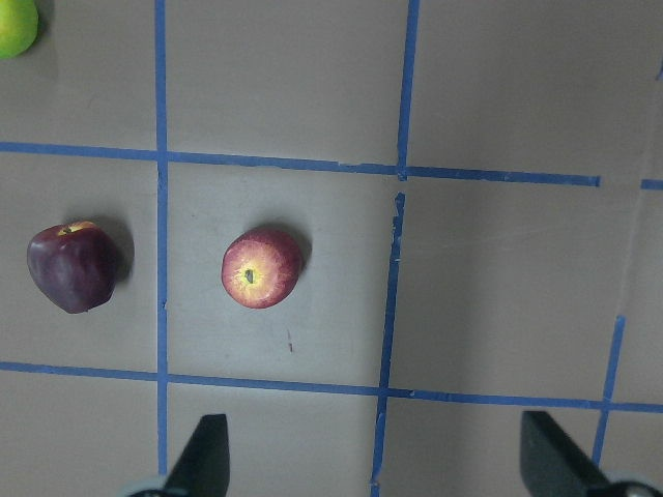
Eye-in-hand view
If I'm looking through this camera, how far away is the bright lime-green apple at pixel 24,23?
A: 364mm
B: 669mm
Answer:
A
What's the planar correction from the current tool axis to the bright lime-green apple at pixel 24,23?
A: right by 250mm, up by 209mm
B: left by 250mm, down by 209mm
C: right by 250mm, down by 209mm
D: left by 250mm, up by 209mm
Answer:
D
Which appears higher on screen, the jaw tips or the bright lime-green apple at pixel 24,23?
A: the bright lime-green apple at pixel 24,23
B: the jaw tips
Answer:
A
